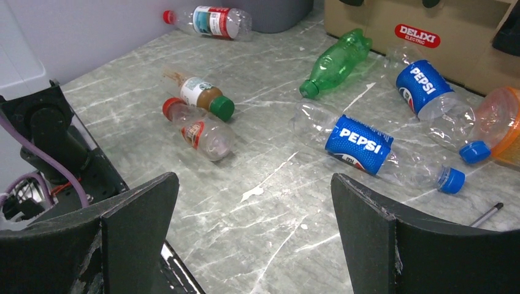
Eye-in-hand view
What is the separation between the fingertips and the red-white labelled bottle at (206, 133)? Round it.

Approx. 23 cm.

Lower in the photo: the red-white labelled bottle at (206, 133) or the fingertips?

The fingertips.

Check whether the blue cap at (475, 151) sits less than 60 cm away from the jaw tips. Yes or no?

Yes.

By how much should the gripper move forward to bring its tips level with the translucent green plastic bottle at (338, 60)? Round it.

Approx. 32 cm.

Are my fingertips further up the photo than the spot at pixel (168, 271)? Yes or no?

Yes.

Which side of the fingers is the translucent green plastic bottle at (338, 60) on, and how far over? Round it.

Right by 13 cm.

